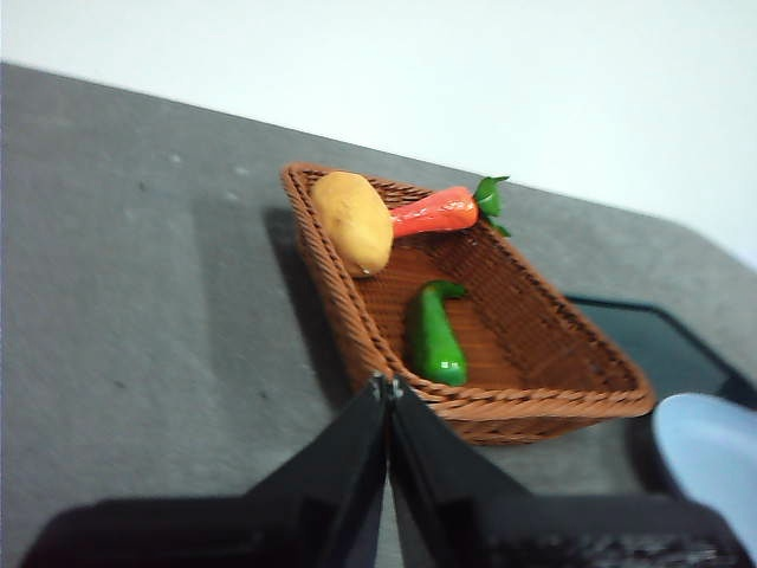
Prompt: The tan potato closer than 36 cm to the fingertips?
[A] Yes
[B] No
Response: A

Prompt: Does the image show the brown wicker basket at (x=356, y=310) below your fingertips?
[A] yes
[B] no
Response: B

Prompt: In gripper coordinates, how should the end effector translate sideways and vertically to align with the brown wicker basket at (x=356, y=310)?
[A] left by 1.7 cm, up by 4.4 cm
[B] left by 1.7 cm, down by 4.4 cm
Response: B

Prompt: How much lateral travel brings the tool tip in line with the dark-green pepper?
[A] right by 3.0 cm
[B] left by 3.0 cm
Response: A

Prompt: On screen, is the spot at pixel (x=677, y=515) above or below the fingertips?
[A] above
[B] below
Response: B

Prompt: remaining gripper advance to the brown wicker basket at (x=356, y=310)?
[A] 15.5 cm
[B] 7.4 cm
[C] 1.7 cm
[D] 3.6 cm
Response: A

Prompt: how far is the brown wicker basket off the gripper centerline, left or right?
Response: Left by 1.7 cm.

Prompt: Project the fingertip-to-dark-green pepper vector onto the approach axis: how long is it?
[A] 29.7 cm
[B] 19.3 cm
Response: B

